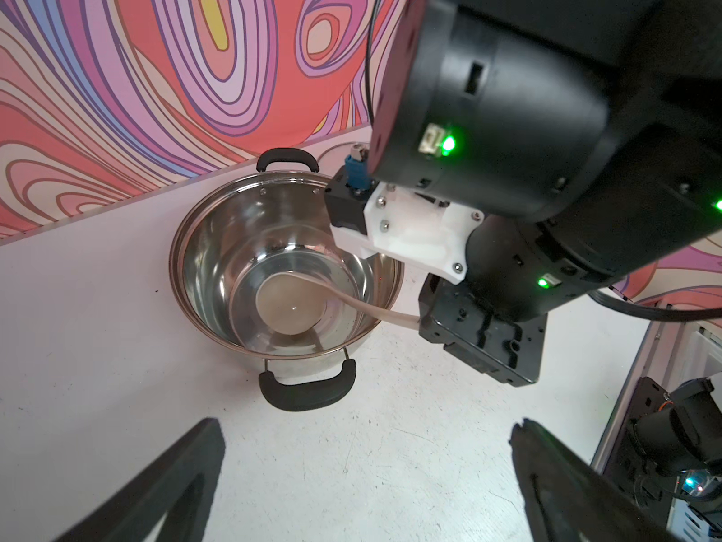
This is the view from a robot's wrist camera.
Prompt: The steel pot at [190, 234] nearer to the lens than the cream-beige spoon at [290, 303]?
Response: Yep

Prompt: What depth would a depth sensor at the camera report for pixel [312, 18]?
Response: 55.6 centimetres

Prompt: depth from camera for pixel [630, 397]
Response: 43.9 centimetres

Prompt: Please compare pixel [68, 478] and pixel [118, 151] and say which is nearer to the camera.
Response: Pixel [68, 478]

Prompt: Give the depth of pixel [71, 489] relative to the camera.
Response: 29.7 centimetres

